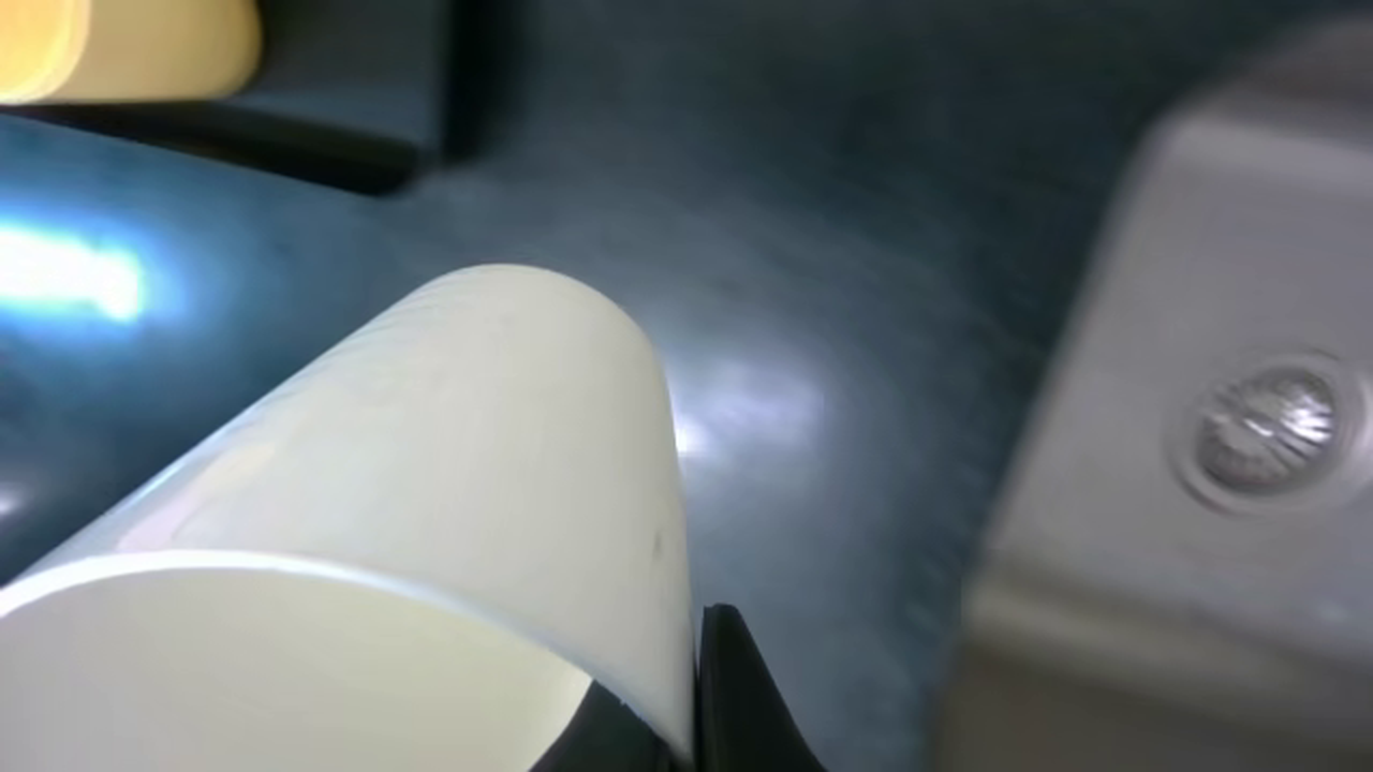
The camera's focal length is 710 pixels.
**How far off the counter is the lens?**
28.3 centimetres

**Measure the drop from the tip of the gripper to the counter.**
20.1 centimetres

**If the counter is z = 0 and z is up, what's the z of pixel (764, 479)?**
0.0 centimetres

